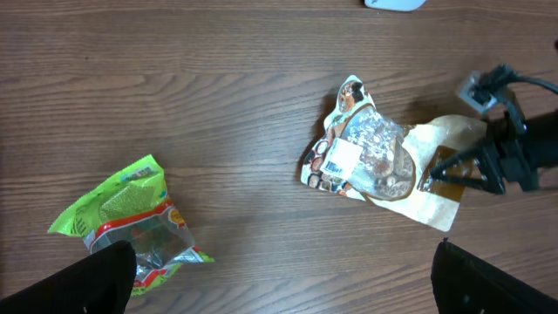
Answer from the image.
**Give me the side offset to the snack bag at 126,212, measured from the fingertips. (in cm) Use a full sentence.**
The horizontal offset in the image from the tool tip to the snack bag at 126,212 is 16.8 centimeters to the left.

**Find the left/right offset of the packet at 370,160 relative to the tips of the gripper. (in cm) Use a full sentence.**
The side-to-side move that centers the gripper on the packet at 370,160 is 11.7 centimeters to the right.

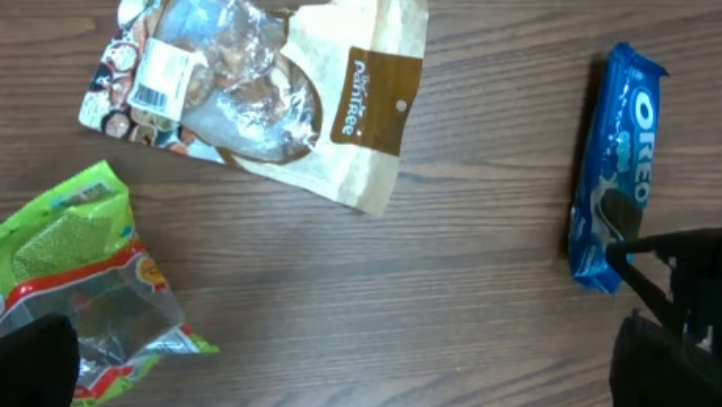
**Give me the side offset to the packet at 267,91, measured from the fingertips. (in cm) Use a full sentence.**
The horizontal offset in the image from the tool tip to the packet at 267,91 is 4.9 centimeters to the left.

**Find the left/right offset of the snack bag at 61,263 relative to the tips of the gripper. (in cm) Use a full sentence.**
The side-to-side move that centers the gripper on the snack bag at 61,263 is 16.8 centimeters to the left.

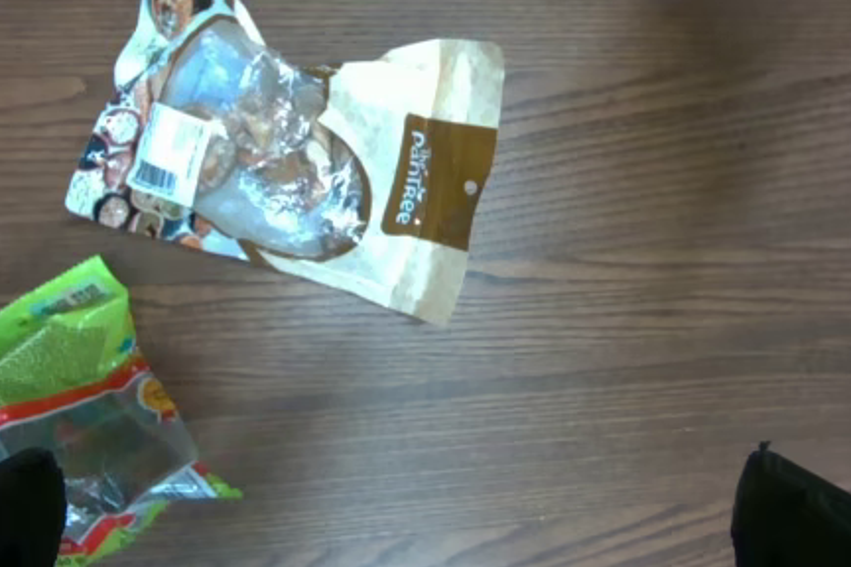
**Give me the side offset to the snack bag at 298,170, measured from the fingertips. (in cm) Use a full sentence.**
The horizontal offset in the image from the tool tip to the snack bag at 298,170 is 5.1 centimeters to the left.

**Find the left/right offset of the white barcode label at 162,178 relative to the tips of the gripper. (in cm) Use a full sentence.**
The side-to-side move that centers the gripper on the white barcode label at 162,178 is 12.3 centimeters to the left.

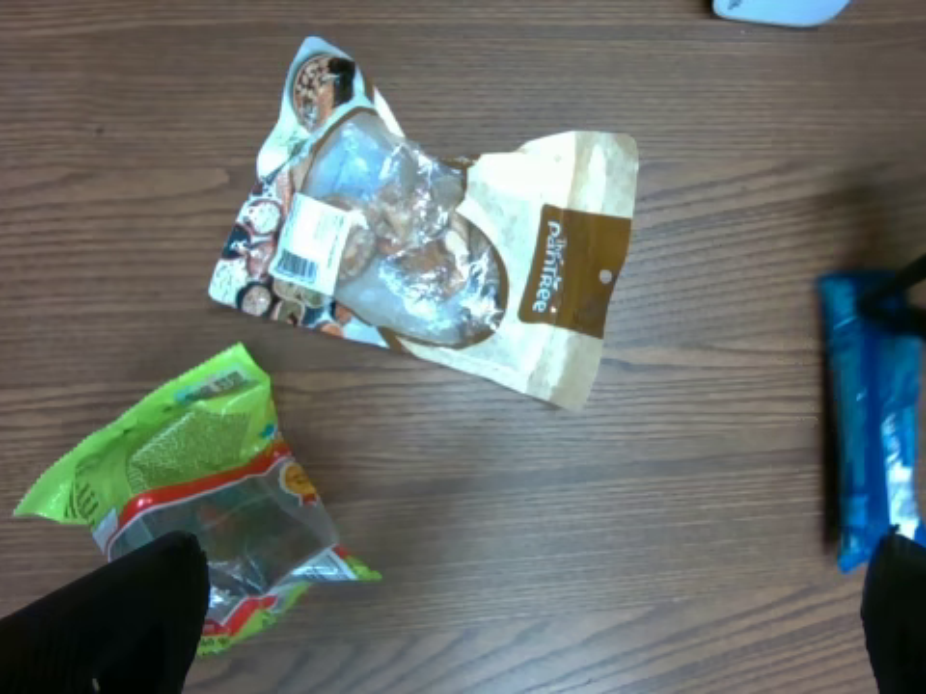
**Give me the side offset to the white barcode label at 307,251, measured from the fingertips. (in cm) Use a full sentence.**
The horizontal offset in the image from the tool tip to the white barcode label at 307,251 is 12.0 centimeters to the left.

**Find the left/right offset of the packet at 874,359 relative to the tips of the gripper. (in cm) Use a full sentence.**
The side-to-side move that centers the gripper on the packet at 874,359 is 21.8 centimeters to the right.

